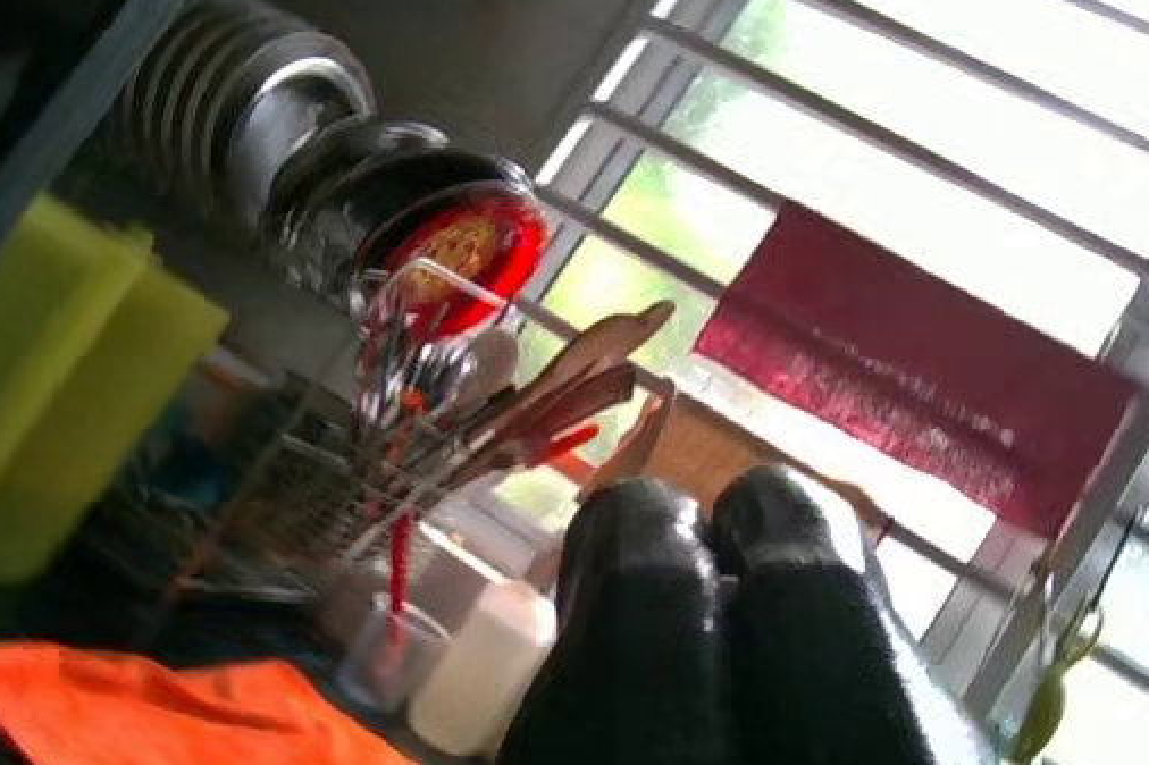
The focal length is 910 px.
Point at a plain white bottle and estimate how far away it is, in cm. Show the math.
Position in the image: (462, 713)
Edges: (441, 750), (526, 584)
Span in the image = sqrt((526 - 441)^2 + (750 - 584)^2) = 186 px
Actual span ≈ 14.9 cm
Depth = focal length * actual span / span in the image = 910 * 14.9 / 186 = 72.9 cm
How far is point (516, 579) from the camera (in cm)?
74.3
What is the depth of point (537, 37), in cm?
89.9
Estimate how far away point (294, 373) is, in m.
0.750
